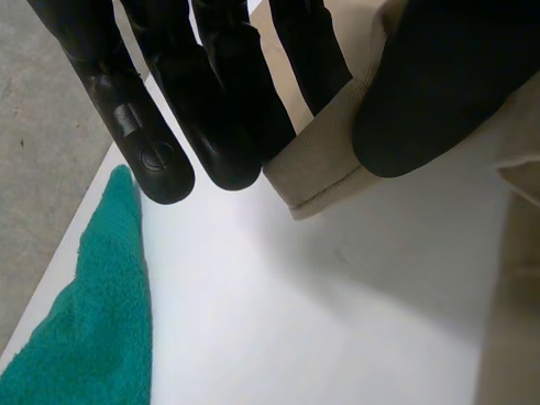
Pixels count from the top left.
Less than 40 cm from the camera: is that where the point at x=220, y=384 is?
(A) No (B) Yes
(B) Yes
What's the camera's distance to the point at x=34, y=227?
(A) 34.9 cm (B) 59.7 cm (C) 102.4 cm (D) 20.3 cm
(B) 59.7 cm
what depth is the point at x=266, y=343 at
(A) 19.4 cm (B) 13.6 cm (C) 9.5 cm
(A) 19.4 cm
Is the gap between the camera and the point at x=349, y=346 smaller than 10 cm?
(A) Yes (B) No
(B) No
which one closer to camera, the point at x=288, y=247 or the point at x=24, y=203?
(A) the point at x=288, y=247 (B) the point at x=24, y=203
(A) the point at x=288, y=247
